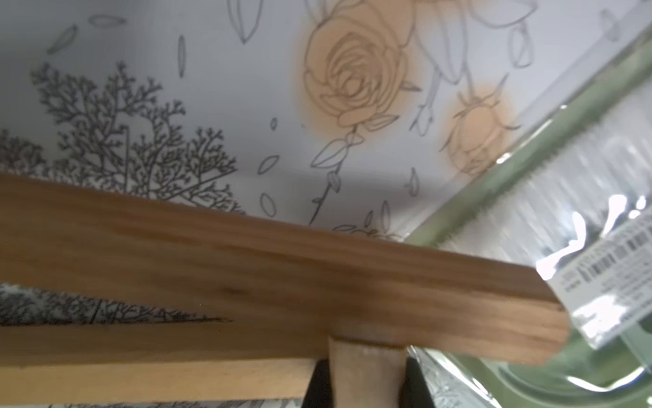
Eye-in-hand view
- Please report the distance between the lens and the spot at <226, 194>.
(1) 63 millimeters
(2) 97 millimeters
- 2
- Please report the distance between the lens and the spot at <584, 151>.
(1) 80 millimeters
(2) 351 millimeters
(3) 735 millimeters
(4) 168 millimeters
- 1
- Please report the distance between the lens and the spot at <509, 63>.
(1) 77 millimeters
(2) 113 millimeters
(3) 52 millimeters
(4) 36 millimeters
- 1
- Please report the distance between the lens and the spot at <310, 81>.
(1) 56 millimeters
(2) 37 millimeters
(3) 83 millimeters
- 3
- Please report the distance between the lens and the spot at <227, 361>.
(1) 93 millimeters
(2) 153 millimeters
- 1
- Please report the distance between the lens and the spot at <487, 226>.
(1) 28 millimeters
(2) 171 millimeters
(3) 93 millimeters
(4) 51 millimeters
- 3
